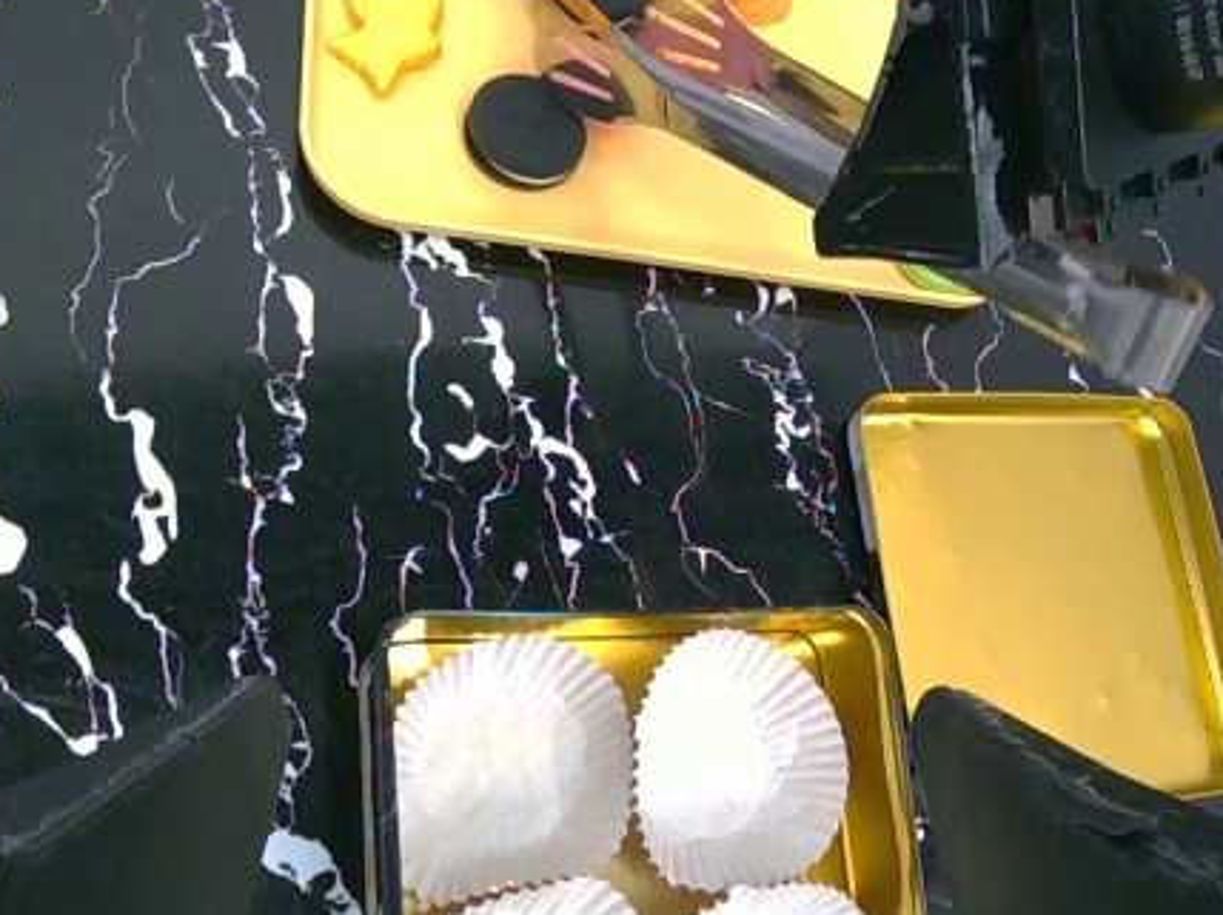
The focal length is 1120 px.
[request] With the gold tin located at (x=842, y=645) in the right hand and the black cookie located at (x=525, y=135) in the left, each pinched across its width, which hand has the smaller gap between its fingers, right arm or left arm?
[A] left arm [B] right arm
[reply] A
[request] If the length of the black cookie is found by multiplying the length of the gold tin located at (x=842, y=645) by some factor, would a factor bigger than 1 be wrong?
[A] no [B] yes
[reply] B
